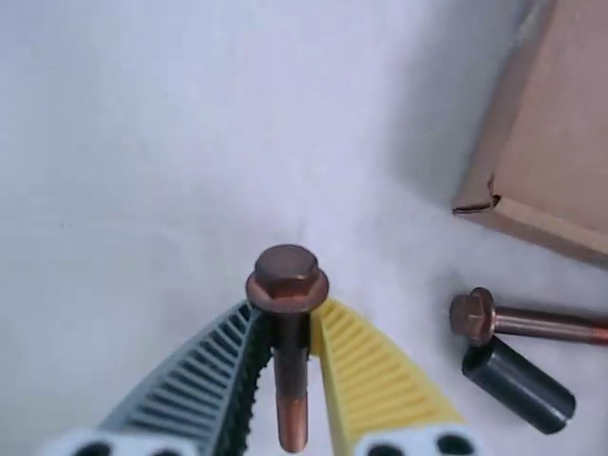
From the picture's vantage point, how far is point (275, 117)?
7.04 inches

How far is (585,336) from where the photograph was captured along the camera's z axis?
0.515ft

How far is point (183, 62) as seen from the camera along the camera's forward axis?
182 millimetres

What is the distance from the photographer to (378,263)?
172 millimetres

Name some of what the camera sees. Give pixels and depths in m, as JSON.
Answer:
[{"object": "copper bolt", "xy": [288, 286], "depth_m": 0.112}, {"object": "sleeve", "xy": [519, 384], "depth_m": 0.150}]

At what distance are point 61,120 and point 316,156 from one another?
0.109m

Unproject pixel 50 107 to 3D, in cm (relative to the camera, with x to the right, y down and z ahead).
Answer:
(-10.7, -5.1, 18.2)

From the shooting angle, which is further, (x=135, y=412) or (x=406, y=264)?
(x=406, y=264)

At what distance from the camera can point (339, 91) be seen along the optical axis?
179mm

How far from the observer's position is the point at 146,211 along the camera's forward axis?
0.177m

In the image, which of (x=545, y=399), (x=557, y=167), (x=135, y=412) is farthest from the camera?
(x=557, y=167)

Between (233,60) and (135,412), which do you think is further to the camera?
(233,60)

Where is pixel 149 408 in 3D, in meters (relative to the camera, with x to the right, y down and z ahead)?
(-0.031, 0.036, 0.086)

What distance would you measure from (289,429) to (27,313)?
0.387 feet

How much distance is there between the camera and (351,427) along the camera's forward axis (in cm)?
8.3

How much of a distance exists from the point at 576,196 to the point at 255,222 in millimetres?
129

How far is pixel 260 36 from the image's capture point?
0.182 meters

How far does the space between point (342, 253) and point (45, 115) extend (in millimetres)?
138
